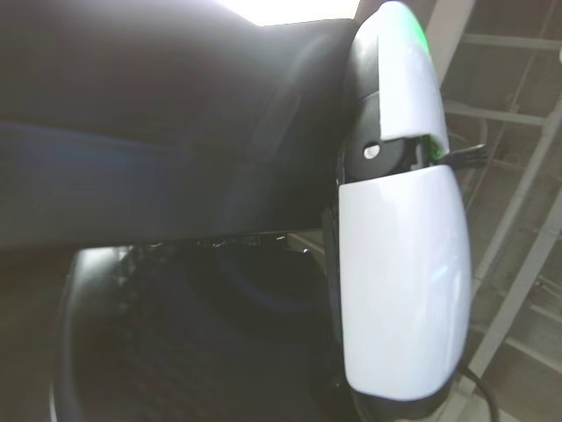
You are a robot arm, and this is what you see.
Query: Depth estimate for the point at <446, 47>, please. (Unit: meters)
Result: approximately 1.7 meters
